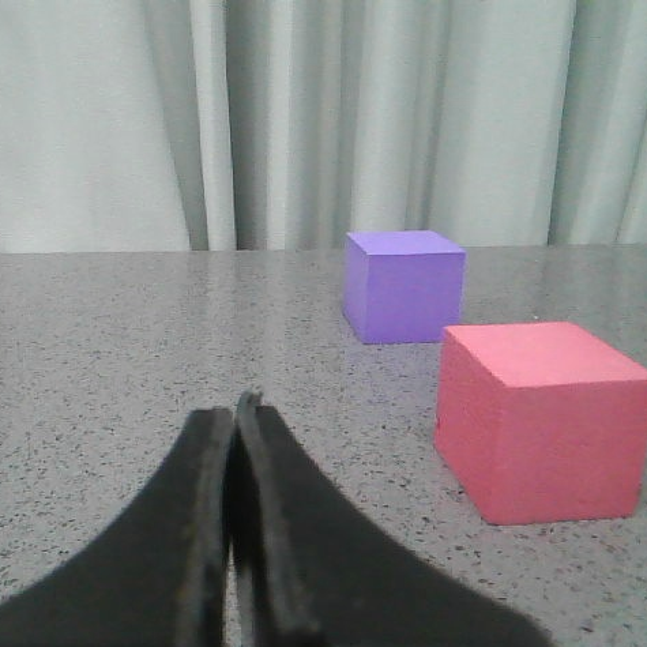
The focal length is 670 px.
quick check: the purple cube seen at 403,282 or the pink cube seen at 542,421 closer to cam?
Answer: the pink cube
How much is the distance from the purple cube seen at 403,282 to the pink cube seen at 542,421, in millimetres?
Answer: 181 millimetres
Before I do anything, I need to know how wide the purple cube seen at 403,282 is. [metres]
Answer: 0.080 metres
